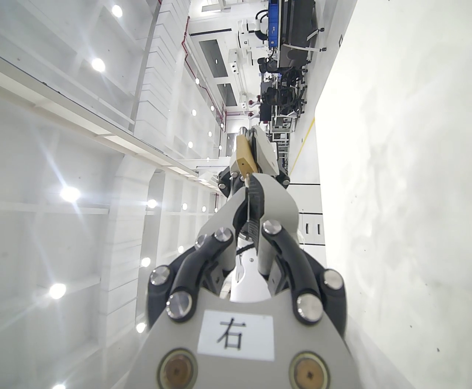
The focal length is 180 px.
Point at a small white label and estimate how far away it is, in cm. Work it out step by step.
Pixel: (226, 334)
Edge pixels: (200, 331), (273, 339)
Apparent span = √((273 - 200)² + (339 - 331)²) = 73 px
Physical span ≈ 2.5 cm
Depth = focal length × physical span / apparent span = 180 × 2.5 / 73 = 6.2 cm
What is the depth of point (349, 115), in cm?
38.1
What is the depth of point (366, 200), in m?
0.318
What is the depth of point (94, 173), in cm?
359.2
